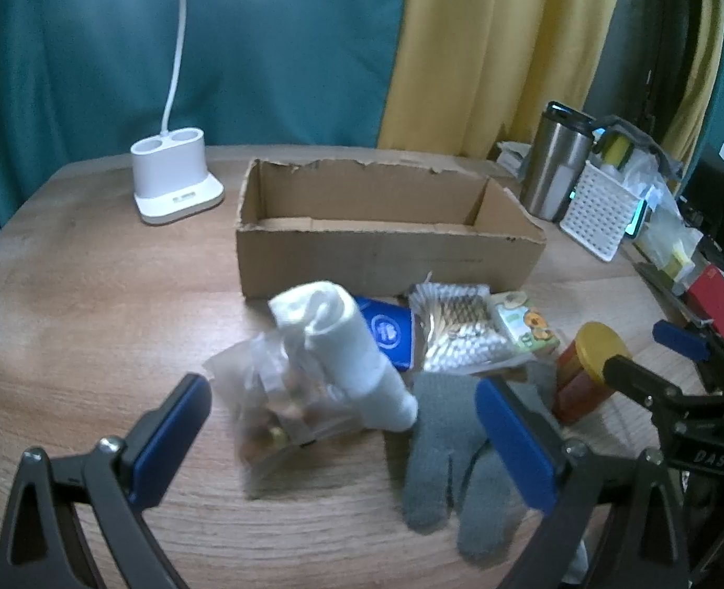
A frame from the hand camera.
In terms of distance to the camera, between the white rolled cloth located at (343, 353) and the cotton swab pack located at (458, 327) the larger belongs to the cotton swab pack.
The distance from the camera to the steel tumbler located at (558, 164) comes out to 35.9 centimetres.
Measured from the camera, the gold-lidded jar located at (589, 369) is 16.4 centimetres away.
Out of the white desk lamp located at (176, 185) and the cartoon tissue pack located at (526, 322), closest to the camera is the cartoon tissue pack.
